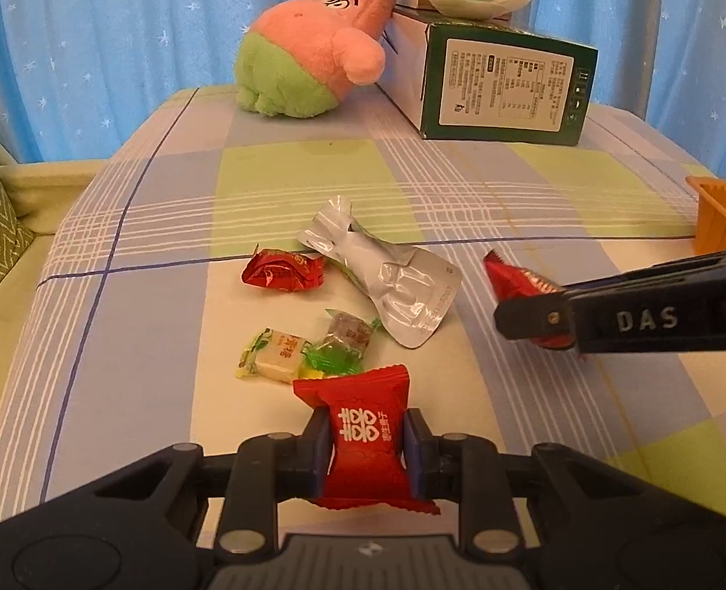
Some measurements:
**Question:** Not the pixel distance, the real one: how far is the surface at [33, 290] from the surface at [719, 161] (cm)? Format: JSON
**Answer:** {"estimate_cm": 149.6}

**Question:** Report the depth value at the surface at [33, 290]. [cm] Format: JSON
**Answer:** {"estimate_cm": 72.1}

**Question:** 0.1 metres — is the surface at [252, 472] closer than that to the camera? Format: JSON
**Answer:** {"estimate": true}

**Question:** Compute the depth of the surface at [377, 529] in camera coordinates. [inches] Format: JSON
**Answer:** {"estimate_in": 6.2}

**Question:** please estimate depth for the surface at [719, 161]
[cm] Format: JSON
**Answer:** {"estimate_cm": 67.9}

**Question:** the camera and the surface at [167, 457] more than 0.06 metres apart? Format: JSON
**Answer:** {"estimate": true}

